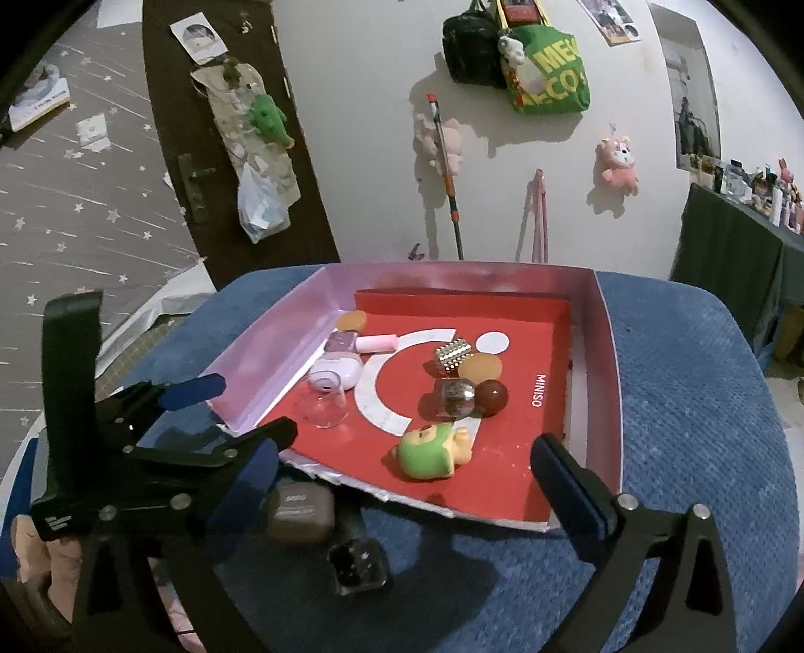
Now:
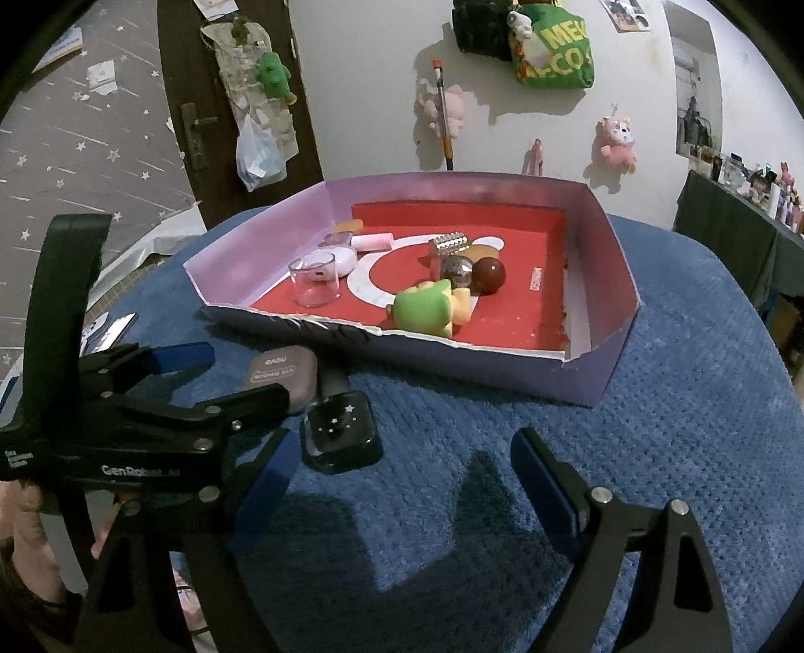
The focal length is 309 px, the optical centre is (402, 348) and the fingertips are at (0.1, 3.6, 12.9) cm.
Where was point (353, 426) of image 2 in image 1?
[369, 571]
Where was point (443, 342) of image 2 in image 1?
[441, 513]
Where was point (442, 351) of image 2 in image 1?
[440, 516]
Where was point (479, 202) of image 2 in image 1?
[482, 291]
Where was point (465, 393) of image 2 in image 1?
[464, 530]
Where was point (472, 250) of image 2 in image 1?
[475, 362]
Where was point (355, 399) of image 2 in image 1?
[369, 546]
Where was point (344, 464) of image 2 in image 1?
[364, 595]
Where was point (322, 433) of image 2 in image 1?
[343, 576]
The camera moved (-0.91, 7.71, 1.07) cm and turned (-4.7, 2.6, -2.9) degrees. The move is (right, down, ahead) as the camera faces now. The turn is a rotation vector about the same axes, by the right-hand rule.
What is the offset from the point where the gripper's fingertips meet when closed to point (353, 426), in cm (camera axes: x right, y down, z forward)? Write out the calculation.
Match in image 1: (369, 571)
Lens distortion: too large to triangulate
Depth ≈ 13.8 cm
Right of the camera ≈ -2.3 cm
Down from the camera ≈ 3.6 cm
From the fingertips = (right, down, depth) - fingertips = (-2.3, 3.6, 13.8) - (0.1, 3.6, 12.9) = (-2.4, 0.0, 0.9) cm
Would the fingertips close on that exact spot? maybe
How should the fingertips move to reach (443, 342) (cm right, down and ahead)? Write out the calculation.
Match in image 1: (441, 513)
Lens distortion: too large to triangulate
Depth ≈ 14.0 cm
Right of the camera = (x - centre x) · depth / focal length = (443 - 402) · 14.0 / 309 = 1.9 cm
Down from the camera = (y - centre y) · depth / focal length = (342 - 348) · 14.0 / 309 = -0.3 cm
From the fingertips = (right, down, depth) - fingertips = (1.9, -0.3, 14.0) - (0.1, 3.6, 12.9) = (1.8, -3.9, 1.1) cm
Would the fingertips close on that exact spot? no
